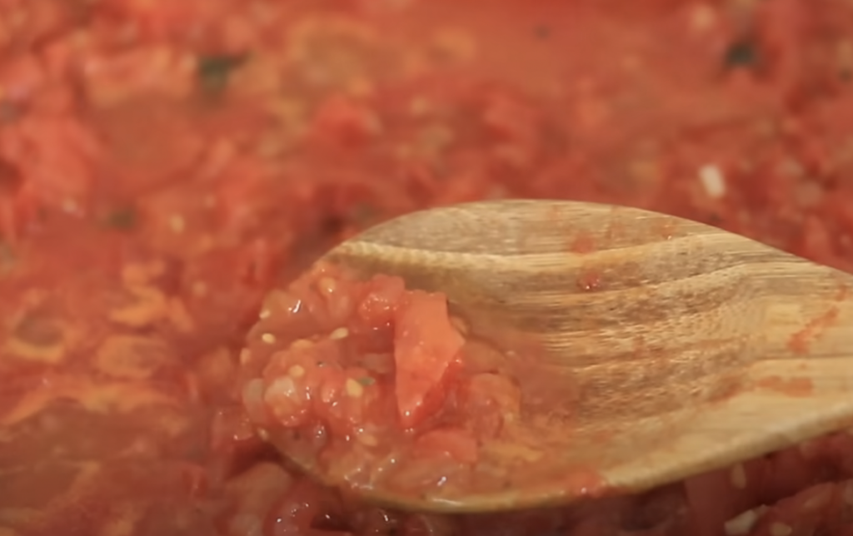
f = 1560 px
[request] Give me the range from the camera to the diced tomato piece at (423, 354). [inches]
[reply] The depth of the diced tomato piece at (423, 354) is 7.9 in.
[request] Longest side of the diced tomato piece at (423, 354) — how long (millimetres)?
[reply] The span of the diced tomato piece at (423, 354) along its longest direction is 17 mm.
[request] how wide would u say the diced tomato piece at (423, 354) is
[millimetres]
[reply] Width-wise, the diced tomato piece at (423, 354) comes in at 8 mm.
